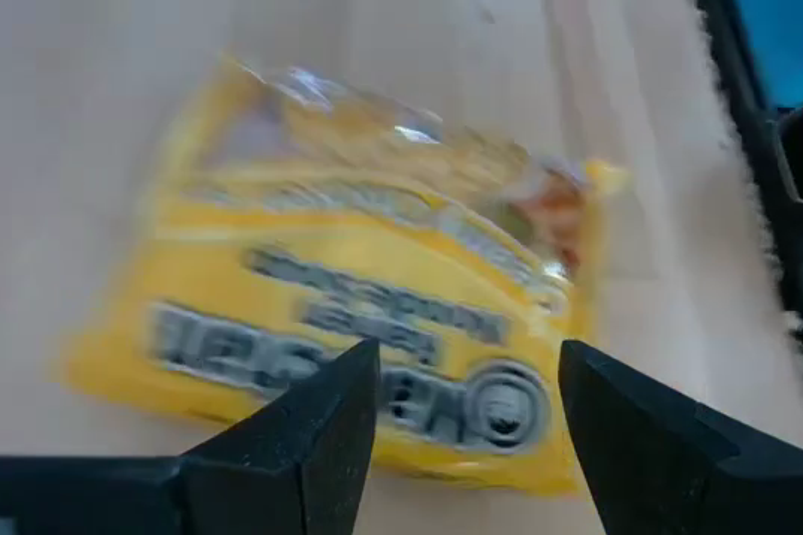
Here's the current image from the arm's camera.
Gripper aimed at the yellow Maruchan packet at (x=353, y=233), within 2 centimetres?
nope
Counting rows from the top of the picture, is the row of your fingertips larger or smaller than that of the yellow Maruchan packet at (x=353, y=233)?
Larger.
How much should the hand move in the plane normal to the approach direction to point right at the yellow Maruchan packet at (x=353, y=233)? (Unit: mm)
Left by 29 millimetres / up by 20 millimetres.
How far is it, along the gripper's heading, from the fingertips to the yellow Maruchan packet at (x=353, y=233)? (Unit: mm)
Approximately 33 millimetres.
